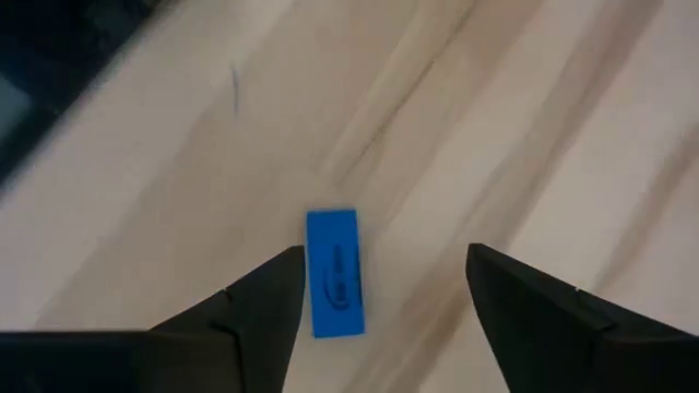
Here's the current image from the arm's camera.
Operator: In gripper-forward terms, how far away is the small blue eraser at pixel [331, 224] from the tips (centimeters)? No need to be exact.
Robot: 3 cm
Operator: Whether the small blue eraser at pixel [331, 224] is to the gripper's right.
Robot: no
